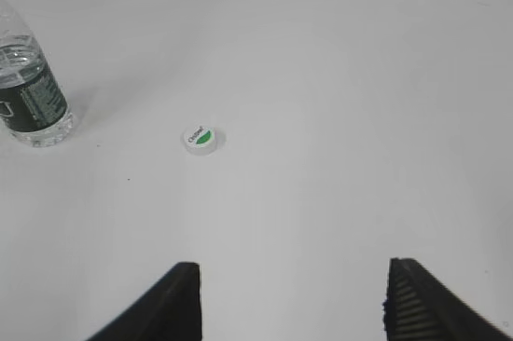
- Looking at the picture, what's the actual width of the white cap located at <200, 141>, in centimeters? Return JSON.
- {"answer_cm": 3.2}
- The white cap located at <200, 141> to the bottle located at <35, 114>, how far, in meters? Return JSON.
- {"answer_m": 0.141}
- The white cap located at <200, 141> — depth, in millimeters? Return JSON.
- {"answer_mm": 447}
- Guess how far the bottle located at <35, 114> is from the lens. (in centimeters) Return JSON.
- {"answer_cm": 40.3}
